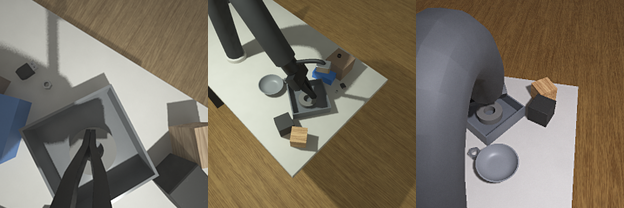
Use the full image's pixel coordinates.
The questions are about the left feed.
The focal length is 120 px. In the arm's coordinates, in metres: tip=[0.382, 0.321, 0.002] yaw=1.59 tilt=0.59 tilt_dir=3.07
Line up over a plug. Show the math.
Plug: pixel (26, 70)
Going straight down, the gripper lands at: (90, 134)
Gap right in the image: about -0.106 m
Gap up in the image: about 0.098 m
Image right, in the arm's axes = (cos(yaw), sin(yaw)) = (cos(1.59), sin(1.59)) = (-0.019, 1.000)
Image up, in the arm's axes = (-sin(yaw), cos(yaw)) = (-1.000, -0.019)
Move = gap right * image right + gap up * image up = -0.106 * (-0.019, 1.000) + 0.098 * (-1.000, -0.019) = (-0.096, -0.108) m
Goal = tip + move = (0.382, 0.321) + (-0.096, -0.108) = (0.286, 0.213) m
Length of the move = sqrt((-0.096)^2 + (-0.108)^2) = 0.144 m
Already lined up (within 0.02 m)? 0.144 >= 0.02, so no
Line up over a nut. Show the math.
Nut: pixel (45, 83)
Going straight down, the gripper lands at: (90, 134)
Gap right in the image: about -0.078 m
Gap up in the image: about 0.081 m
Image right, in the arm's axes = (cos(yaw), sin(yaw)) = (cos(1.59), sin(1.59)) = (-0.019, 1.000)
Image up, in the arm's axes = (-sin(yaw), cos(yaw)) = (-1.000, -0.019)
Move = gap right * image right + gap up * image up = -0.078 * (-0.019, 1.000) + 0.081 * (-1.000, -0.019) = (-0.080, -0.080) m
Goal = tip + move = (0.382, 0.321) + (-0.080, -0.080) = (0.302, 0.241) m
Length of the move = sqrt((-0.080)^2 + (-0.080)^2) = 0.113 m
Already lined up (within 0.02 m)? 0.113 >= 0.02, so no
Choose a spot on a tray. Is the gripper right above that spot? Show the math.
Tray: pixel (65, 127)
Going straight down, the gripper lands at: (90, 134)
Gap right in the image: about -0.042 m
Gap up in the image: about 0.009 m
Image right, in the arm's axes = (cos(yaw), sin(yaw)) = (cos(1.59), sin(1.59)) = (-0.019, 1.000)
Image up, in the arm's axes = (-sin(yaw), cos(yaw)) = (-1.000, -0.019)
Move = gap right * image right + gap up * image up = -0.042 * (-0.019, 1.000) + 0.009 * (-1.000, -0.019) = (-0.008, -0.042) m
Goal = tip + move = (0.382, 0.321) + (-0.008, -0.042) = (0.374, 0.279) m
Length of the move = sqrt((-0.008)^2 + (-0.042)^2) = 0.043 m
Lined up (within 0.02 m)? 0.043 >= 0.02, so no
